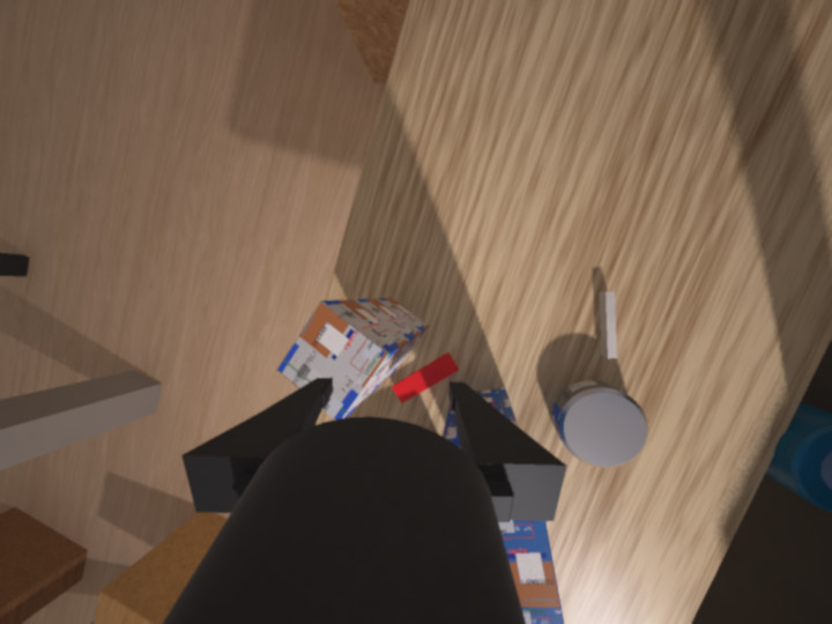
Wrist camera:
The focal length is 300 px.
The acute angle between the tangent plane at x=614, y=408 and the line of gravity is 90°.
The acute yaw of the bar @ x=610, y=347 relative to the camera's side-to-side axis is 86°.
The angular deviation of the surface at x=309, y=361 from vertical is 90°.
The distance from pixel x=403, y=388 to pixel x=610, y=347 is 9.3 inches.
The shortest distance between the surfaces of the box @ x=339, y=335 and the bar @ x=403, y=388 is 0.7 inches.
